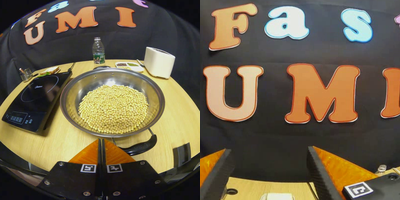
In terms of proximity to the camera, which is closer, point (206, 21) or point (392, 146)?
point (206, 21)

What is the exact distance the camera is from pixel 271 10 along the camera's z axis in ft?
2.59

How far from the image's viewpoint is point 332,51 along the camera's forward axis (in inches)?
31.30

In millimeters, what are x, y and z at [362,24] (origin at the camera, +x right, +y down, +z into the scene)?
(404, -486, 805)

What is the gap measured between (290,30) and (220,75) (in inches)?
18.67

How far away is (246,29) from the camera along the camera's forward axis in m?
0.78

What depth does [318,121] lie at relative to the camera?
31.06 inches

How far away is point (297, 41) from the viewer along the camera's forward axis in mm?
788

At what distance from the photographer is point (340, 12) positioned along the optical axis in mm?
805

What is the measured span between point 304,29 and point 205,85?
0.67 metres

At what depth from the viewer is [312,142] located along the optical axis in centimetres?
79.4

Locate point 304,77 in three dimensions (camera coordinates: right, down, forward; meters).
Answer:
(0.024, -0.127, 0.778)

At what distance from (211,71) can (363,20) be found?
3.171ft

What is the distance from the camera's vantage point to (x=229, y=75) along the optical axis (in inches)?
30.09

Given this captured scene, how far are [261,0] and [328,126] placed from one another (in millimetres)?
937

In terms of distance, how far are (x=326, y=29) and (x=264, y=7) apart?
40.4 centimetres

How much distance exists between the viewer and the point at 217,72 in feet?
2.48

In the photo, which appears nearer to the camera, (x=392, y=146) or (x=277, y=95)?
(x=277, y=95)

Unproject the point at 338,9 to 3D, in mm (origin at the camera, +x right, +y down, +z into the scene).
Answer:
(270, -603, 806)

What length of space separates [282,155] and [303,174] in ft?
0.63
